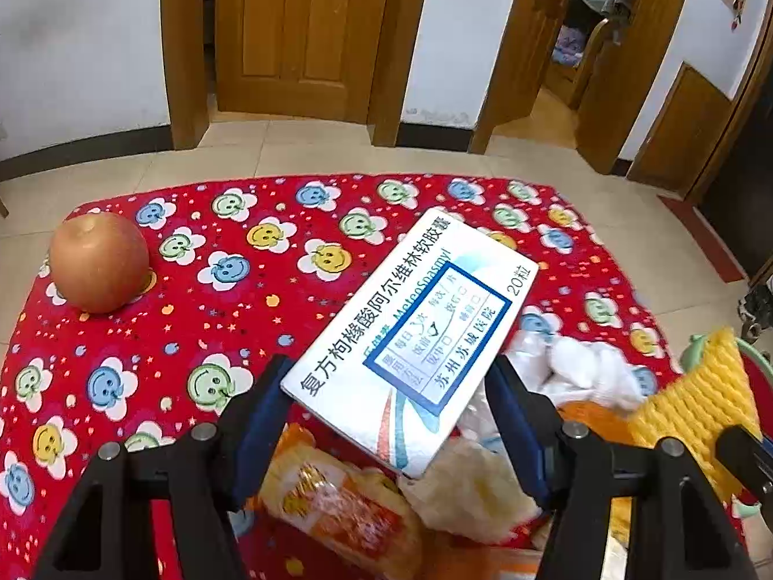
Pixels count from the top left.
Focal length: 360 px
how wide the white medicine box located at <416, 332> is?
about 5.0 centimeters

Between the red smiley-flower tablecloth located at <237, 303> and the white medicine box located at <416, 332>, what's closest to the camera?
the white medicine box

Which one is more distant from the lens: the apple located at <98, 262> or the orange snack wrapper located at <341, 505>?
the apple

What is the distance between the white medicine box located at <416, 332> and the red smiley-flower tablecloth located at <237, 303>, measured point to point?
about 15.0 centimeters

